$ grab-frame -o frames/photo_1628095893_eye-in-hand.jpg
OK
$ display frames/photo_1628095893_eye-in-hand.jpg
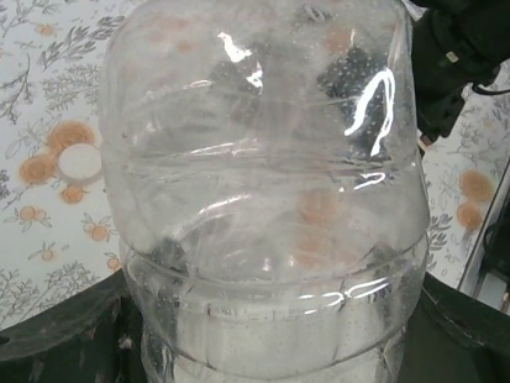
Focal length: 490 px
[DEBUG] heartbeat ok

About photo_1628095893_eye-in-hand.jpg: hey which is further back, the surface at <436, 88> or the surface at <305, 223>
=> surface at <436, 88>
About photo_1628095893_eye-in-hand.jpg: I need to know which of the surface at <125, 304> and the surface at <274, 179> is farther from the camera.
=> surface at <125, 304>
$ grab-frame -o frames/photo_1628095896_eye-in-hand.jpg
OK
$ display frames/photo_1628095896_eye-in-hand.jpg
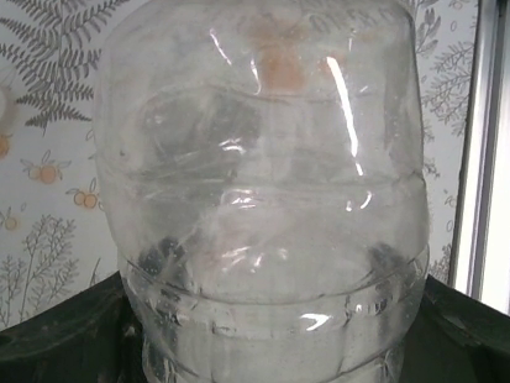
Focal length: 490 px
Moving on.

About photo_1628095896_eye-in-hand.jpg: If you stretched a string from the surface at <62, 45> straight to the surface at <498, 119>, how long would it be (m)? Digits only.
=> 0.323
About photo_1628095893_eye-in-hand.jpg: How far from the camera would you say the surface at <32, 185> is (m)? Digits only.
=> 0.420
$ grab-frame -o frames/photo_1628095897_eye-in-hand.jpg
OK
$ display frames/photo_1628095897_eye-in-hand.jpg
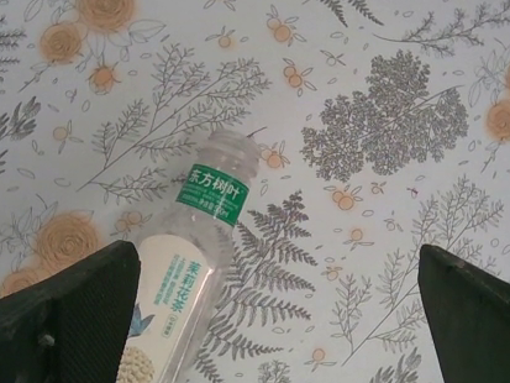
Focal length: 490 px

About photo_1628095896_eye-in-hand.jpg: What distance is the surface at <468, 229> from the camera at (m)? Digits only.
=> 0.330
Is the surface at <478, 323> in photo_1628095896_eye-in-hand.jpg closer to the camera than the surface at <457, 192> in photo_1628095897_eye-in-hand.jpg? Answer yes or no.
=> Yes
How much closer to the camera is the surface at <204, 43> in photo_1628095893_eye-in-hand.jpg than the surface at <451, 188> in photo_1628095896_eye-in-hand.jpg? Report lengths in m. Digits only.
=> 0.255
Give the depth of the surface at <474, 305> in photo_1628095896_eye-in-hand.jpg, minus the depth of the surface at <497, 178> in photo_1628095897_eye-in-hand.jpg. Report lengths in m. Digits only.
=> -0.271
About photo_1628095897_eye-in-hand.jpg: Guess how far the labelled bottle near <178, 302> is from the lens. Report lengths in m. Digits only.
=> 0.274
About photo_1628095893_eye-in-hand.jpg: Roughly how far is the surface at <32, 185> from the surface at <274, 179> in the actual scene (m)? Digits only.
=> 0.396
